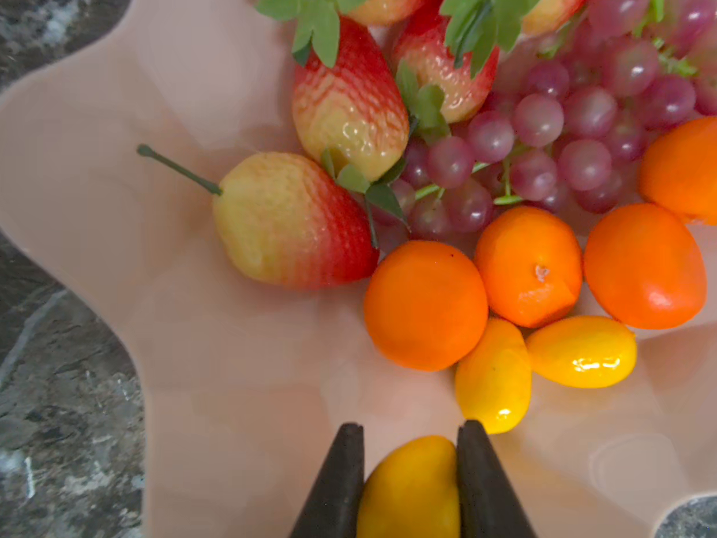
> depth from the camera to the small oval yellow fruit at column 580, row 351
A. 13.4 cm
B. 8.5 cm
A.
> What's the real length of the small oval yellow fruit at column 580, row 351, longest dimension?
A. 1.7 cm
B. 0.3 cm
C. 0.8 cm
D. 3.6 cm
D.
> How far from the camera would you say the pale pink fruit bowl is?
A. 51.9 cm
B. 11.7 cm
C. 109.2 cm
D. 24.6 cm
B.
